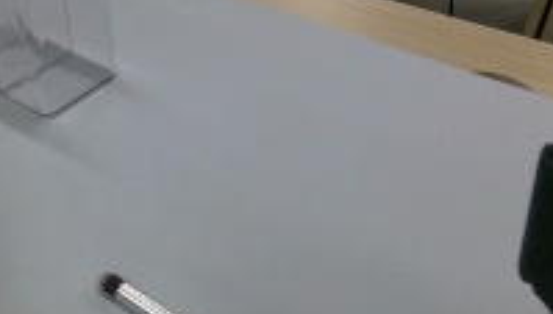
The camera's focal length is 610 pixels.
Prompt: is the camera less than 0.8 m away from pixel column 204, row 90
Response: Yep

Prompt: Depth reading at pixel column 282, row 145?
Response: 0.318 m

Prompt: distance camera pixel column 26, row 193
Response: 0.279 m

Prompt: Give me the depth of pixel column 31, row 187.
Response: 0.281 m

